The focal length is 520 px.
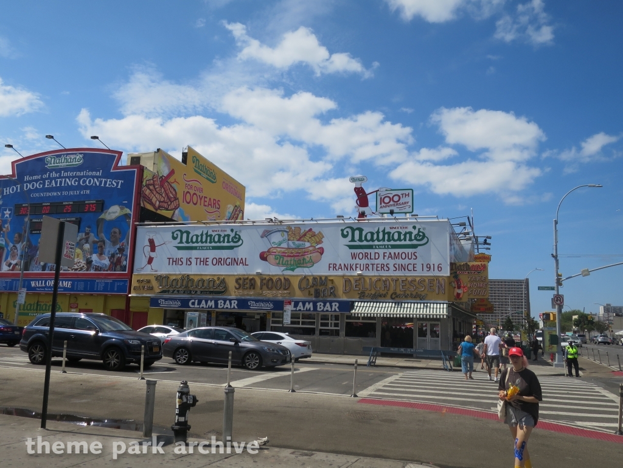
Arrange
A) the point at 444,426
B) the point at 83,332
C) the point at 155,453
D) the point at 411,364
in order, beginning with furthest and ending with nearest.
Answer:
the point at 411,364
the point at 83,332
the point at 444,426
the point at 155,453

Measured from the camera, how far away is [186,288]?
117 ft

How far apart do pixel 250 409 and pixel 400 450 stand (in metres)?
4.01

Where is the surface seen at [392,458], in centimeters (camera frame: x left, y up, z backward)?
(-116, -322, -745)

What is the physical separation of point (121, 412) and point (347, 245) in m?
23.3

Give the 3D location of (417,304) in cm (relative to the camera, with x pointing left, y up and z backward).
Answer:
(-620, -414, -3028)

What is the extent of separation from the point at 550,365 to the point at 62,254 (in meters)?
27.6

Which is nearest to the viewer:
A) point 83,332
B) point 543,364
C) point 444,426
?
point 444,426

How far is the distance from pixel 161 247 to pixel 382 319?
643 inches

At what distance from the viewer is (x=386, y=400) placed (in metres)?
12.6

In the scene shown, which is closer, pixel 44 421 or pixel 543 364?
pixel 44 421

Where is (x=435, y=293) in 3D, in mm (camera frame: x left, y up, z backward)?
(-7233, -3448, -30156)

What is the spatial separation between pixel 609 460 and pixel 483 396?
6.02m

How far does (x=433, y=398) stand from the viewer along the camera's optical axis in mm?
13062

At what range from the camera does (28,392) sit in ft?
40.2

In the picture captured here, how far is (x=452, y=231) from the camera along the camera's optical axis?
1271 inches

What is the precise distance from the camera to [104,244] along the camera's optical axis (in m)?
38.0

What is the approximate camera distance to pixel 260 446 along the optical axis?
300 inches

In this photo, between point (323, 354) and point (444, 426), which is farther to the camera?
point (323, 354)

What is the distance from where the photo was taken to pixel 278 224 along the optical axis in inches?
1355

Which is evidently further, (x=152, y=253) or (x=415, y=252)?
(x=152, y=253)

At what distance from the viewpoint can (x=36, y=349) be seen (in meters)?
17.6

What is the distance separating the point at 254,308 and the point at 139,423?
24.1 meters
